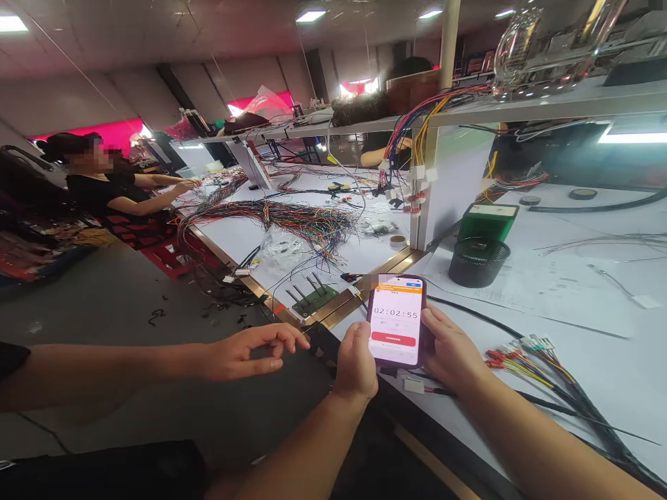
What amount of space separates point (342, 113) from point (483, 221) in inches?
14.87

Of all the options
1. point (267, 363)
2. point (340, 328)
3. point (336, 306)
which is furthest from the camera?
point (336, 306)

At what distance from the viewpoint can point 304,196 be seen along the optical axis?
1.009m

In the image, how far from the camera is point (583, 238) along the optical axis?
489 mm

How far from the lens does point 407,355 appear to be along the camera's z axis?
0.311m

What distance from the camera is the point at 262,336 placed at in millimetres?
279

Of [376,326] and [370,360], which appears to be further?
[376,326]

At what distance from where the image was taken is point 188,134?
129.2 cm

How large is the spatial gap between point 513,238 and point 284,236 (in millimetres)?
589

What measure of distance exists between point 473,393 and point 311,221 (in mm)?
645

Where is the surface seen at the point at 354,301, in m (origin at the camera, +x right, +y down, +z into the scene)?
(0.044, 0.143, 0.461)

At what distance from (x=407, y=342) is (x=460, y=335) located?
72 millimetres

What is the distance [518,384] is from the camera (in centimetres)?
29.4

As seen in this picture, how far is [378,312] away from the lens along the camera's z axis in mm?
339

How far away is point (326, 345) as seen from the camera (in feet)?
1.275

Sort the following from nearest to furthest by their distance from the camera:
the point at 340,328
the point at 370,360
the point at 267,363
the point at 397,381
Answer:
the point at 267,363 < the point at 370,360 < the point at 397,381 < the point at 340,328

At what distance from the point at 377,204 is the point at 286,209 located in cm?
36.2

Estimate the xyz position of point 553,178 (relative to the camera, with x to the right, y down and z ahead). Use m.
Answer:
(0.695, -0.302, 0.693)

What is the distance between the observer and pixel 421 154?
35.0 centimetres

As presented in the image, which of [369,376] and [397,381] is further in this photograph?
[397,381]

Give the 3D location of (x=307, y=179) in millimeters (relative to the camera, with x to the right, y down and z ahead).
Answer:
(-147, -534, 1240)

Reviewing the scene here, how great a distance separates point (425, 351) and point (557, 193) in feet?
2.465

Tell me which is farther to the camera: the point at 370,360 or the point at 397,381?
the point at 397,381
